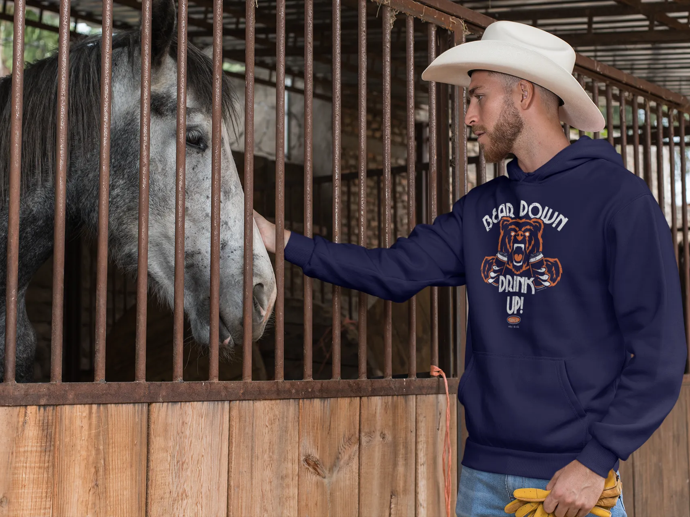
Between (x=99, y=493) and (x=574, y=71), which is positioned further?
(x=574, y=71)

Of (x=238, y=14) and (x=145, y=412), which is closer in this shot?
(x=145, y=412)

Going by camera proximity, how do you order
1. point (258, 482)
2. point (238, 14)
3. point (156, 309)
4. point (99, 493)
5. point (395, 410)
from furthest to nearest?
point (238, 14) → point (156, 309) → point (395, 410) → point (258, 482) → point (99, 493)

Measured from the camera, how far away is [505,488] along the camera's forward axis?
1.68 metres

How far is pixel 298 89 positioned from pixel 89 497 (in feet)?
23.2

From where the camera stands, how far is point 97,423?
1.63m

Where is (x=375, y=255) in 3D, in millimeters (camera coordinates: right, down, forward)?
(81, -8, 2018)

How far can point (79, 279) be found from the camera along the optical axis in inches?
237

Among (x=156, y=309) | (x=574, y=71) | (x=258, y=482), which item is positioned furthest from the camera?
(x=156, y=309)

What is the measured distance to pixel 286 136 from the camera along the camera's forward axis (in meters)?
10.3

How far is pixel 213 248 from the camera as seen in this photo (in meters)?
1.87

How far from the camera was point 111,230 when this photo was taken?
2.13m

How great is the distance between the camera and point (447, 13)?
8.65ft

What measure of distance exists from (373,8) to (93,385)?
4.35 m

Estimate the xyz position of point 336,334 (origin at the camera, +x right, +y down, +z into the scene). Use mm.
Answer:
(-22, 211, 2108)

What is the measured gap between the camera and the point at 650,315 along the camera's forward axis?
5.12 ft

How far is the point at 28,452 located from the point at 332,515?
2.89 ft

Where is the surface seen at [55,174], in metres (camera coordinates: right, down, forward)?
(-0.80, -0.23, 2.13)

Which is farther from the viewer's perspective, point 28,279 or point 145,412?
point 28,279

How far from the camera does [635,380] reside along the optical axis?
1545 mm

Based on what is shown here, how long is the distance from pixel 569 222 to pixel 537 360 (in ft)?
1.05

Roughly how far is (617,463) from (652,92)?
7.85ft

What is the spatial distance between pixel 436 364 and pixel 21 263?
1272 mm
